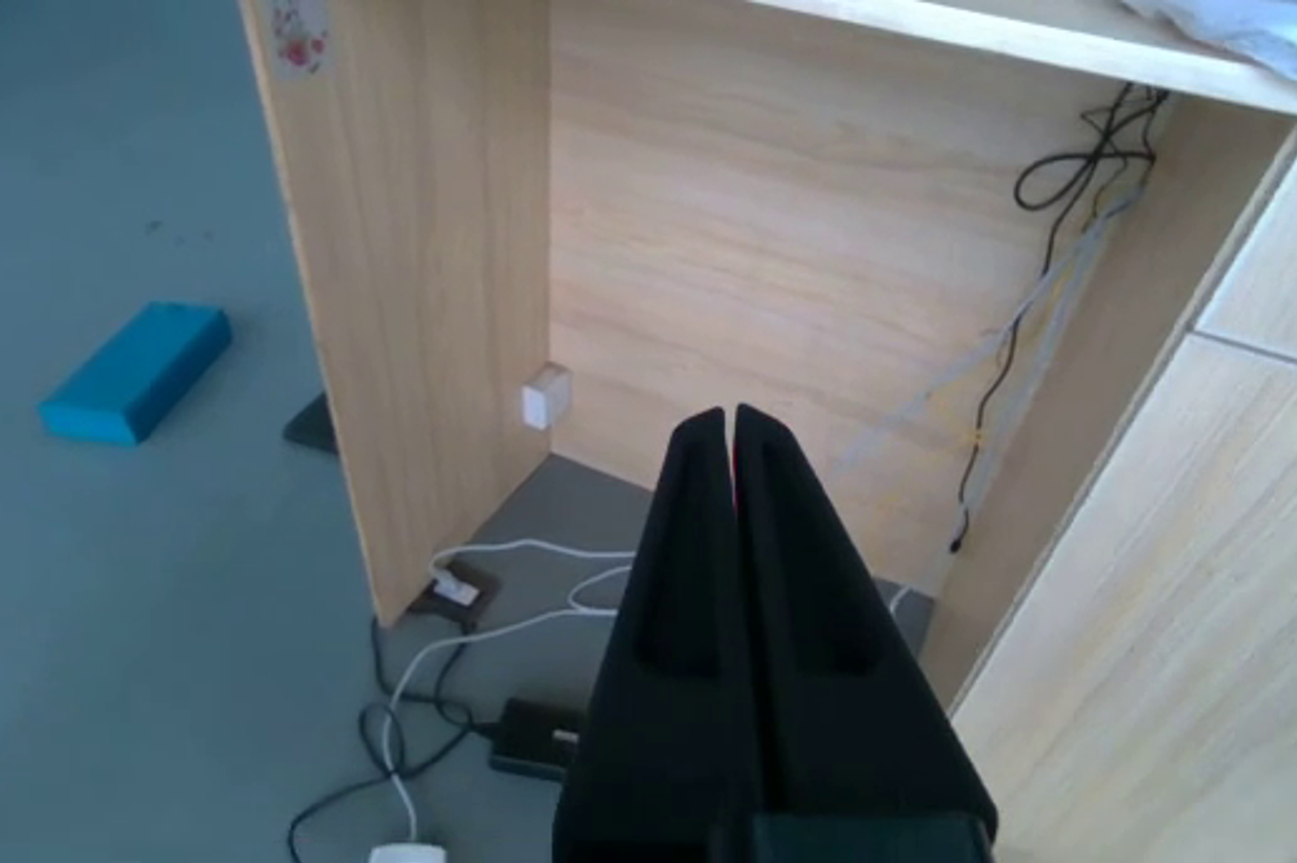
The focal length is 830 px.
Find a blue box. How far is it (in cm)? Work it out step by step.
Location: (116, 397)
Edges: (75, 438), (206, 307)
Size in the image = √((206 − 75)² + (438 − 307)²) = 185 px
True size ≈ 32.7 cm
Distance = focal length × true size ÷ size in the image = 830 × 32.7 ÷ 185 = 146.7 cm
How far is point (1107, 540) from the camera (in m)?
0.633
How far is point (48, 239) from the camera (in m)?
1.828
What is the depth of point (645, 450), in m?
1.433
